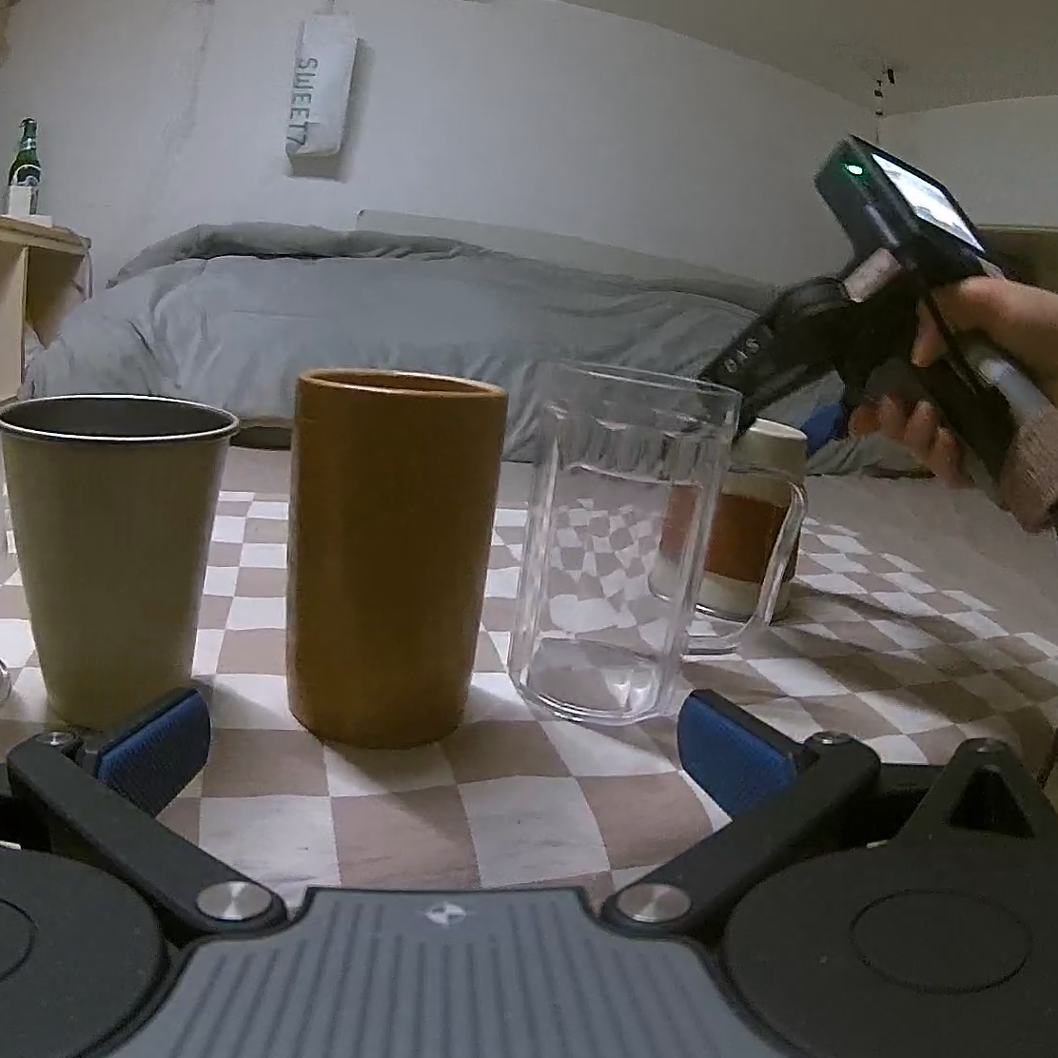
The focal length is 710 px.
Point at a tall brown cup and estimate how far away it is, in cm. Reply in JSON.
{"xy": [395, 455], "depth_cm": 20.6}
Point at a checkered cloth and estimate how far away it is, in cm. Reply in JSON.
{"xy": [881, 656], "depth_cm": 33.0}
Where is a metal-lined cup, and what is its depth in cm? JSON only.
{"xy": [109, 480], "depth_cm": 18.4}
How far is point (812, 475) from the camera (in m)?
1.21
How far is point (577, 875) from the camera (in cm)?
18.1
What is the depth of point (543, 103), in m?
1.35
